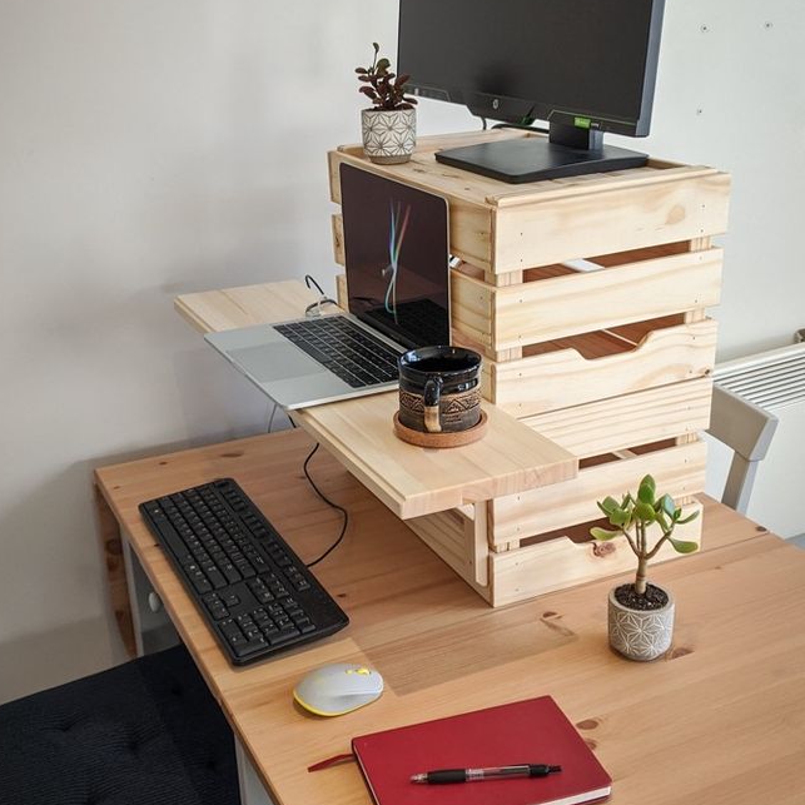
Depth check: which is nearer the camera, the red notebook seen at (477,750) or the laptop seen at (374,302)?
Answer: The red notebook.
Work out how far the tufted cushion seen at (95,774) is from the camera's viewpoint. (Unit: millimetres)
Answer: About 1751 mm.
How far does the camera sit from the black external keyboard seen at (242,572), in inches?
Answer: About 69.7 in.
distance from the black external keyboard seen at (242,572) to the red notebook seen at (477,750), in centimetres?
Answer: About 38.8 cm.
